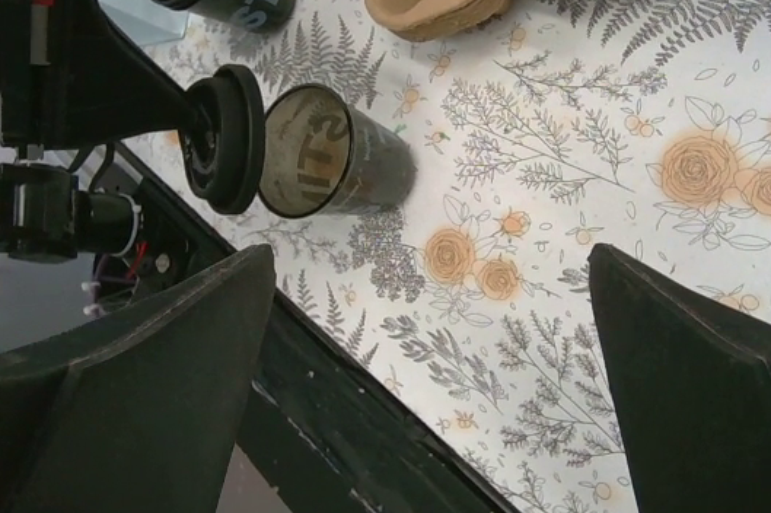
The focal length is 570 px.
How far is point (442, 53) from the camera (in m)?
0.437
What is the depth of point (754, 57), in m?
0.324
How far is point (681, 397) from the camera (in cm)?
9.4
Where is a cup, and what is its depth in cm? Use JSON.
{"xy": [325, 156], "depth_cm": 40.4}
